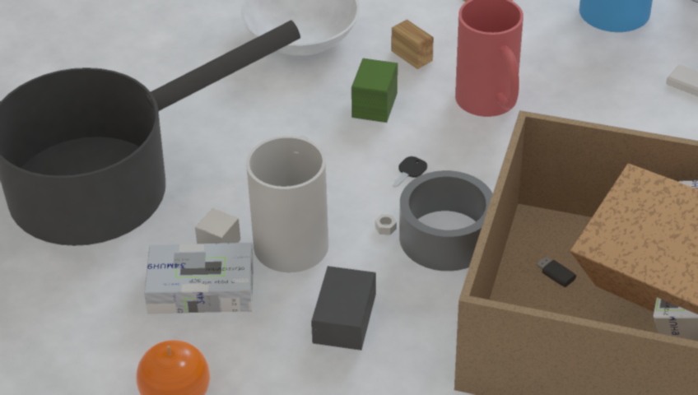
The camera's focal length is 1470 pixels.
What's the range from the camera to the pot at 97,137? [centimeters] No need to be exact. Reply in plain English.
About 159 centimeters from the camera.
How far is the box at 343,308 from where the picture was taken? [centimeters] No need to be exact. Reply in plain English.
Close to 136 centimeters.
What's the z-distance of the mug at 488,56 from the camera? [centimeters] No need to be exact. Reply in plain English.
Looks like 155 centimeters.
If you measured straight from the key at 410,169 to the box at 343,308 with a ruler, what would you get? [centimeters] No need to be exact. Reply in plain English.
Around 23 centimeters.
